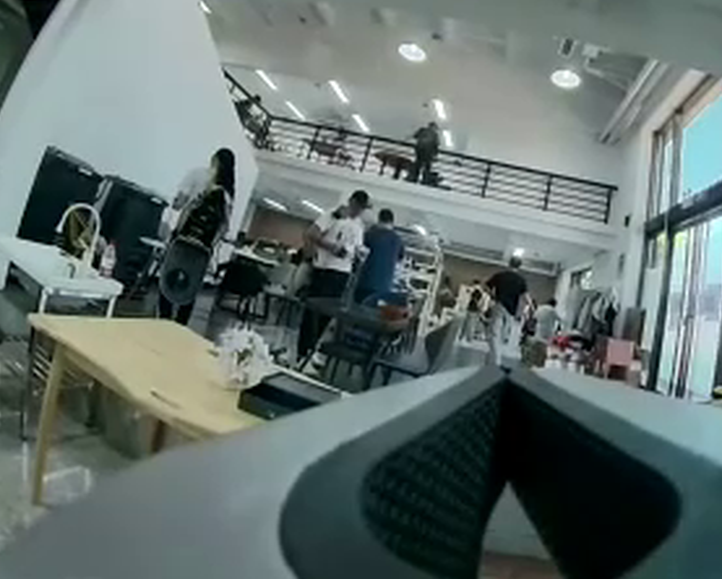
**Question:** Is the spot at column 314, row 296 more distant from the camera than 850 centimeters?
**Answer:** No.

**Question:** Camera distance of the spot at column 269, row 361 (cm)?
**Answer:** 149.4 centimeters.

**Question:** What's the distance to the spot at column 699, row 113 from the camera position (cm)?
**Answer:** About 350.8 centimeters.

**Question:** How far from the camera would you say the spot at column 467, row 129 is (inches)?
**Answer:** About 232.9 inches.

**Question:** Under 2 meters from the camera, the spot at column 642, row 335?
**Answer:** No.

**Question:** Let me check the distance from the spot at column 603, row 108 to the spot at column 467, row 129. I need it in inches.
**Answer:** roughly 92.9 inches

